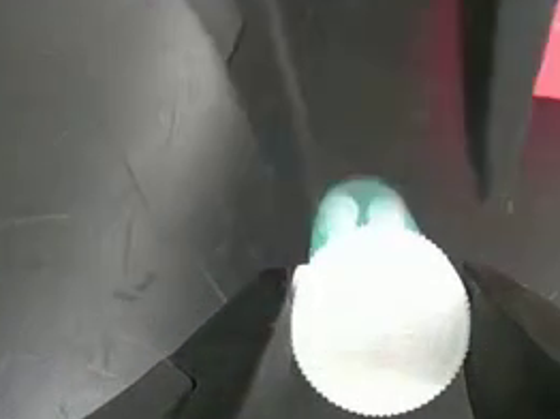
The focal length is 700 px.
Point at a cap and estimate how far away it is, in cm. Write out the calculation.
Position in the image: (381, 328)
Opposite edges: (380, 225), (380, 415)
Size in pixels = 415 - 225 = 190 px
True size: about 2.8 cm
Depth = focal length * true size / size in pixels = 700 * 2.8 / 190 = 10.3 cm
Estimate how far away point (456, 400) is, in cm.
30.0
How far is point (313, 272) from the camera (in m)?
0.10
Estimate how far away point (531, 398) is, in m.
0.08
